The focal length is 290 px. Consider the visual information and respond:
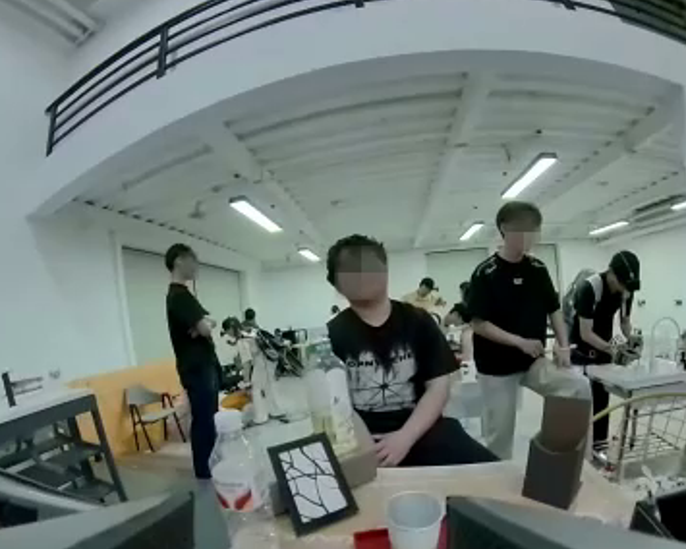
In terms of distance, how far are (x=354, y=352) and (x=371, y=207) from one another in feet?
11.728

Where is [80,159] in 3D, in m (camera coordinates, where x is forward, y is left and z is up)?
(1.783, 1.959, 1.018)

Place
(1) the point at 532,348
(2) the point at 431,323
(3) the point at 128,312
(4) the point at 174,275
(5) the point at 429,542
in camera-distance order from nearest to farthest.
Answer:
1. (5) the point at 429,542
2. (2) the point at 431,323
3. (1) the point at 532,348
4. (4) the point at 174,275
5. (3) the point at 128,312

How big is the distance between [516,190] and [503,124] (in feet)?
3.138

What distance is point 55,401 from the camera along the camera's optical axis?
0.866m

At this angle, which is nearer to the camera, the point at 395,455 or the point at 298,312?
the point at 395,455

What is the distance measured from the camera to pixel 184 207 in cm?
324.5

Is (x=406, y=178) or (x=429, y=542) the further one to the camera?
(x=406, y=178)

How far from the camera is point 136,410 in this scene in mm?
2325

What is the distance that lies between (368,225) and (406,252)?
0.905 meters

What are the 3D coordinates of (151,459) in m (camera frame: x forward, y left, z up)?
(1.979, 1.770, -1.613)

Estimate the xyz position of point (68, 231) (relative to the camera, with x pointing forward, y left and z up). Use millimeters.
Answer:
(2275, 2674, 601)

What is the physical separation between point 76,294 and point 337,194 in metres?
3.133

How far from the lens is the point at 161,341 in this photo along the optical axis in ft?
10.702

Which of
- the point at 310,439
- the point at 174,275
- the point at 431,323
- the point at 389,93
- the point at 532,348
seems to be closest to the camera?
the point at 310,439

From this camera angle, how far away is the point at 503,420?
1.348 m

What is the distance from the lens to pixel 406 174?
344.5 cm

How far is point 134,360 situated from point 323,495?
3.375 m

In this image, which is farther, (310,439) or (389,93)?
(389,93)

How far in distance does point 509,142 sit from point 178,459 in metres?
4.416

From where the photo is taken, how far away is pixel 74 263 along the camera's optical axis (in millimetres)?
2282

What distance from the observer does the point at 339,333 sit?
3.279ft

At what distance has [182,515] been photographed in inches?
2.23
